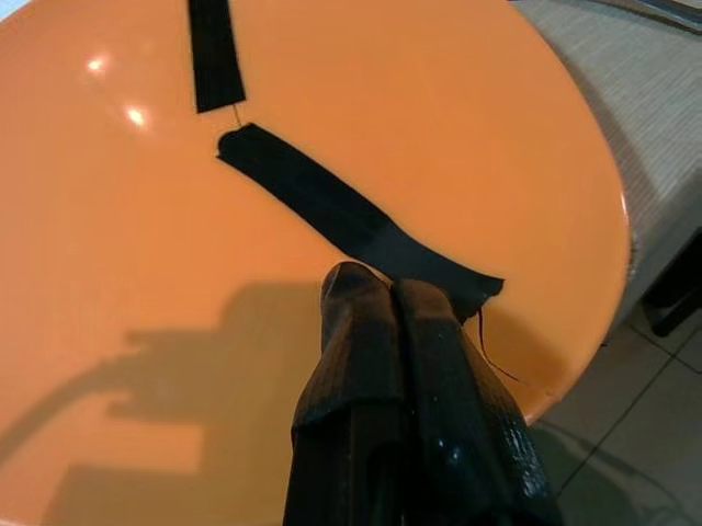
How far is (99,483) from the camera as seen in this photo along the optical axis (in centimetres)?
10.1

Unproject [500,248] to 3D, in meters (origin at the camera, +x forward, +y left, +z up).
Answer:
(0.114, -0.038, 0.004)

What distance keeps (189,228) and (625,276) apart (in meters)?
0.12

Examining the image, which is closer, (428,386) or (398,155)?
(428,386)

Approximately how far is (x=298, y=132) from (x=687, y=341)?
3.202 ft

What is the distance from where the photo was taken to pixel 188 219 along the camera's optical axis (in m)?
0.13

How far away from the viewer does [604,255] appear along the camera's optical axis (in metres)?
0.11

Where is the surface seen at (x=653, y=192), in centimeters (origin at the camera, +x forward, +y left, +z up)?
(11.7, -8.0, 1.9)

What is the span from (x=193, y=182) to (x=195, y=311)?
4.2 centimetres

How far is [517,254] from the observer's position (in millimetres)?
113

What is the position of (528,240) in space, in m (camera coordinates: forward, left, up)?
(0.114, -0.045, 0.006)

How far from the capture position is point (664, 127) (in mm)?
132

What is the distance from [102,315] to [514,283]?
0.11 m

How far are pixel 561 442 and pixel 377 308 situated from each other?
2.814 ft

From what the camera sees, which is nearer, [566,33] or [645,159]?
[645,159]

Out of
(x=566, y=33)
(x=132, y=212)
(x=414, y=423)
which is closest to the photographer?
(x=414, y=423)

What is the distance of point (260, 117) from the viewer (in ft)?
0.46

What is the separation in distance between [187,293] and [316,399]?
0.07 meters

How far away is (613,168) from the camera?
12.2 cm

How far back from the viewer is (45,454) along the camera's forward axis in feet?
0.35

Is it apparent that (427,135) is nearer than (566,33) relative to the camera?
Yes

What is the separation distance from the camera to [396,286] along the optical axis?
0.09 meters

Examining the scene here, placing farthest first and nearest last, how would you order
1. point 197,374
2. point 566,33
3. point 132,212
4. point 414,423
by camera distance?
1. point 566,33
2. point 132,212
3. point 197,374
4. point 414,423
